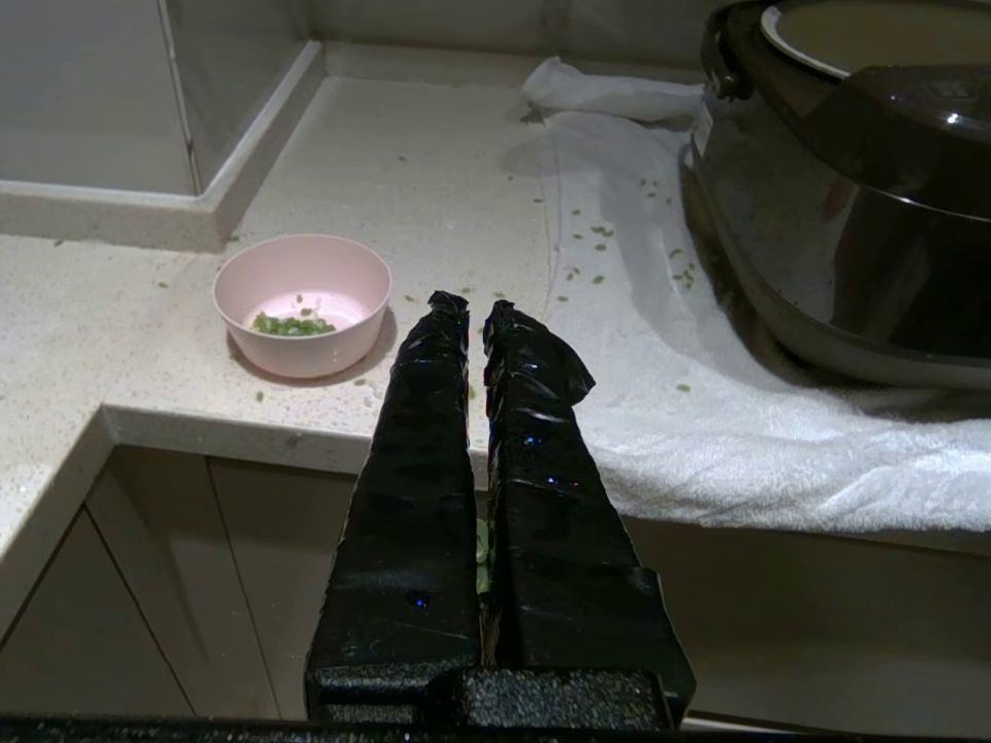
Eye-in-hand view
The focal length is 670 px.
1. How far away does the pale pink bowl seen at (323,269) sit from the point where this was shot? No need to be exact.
About 20 inches.
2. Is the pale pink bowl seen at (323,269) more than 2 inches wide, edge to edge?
yes
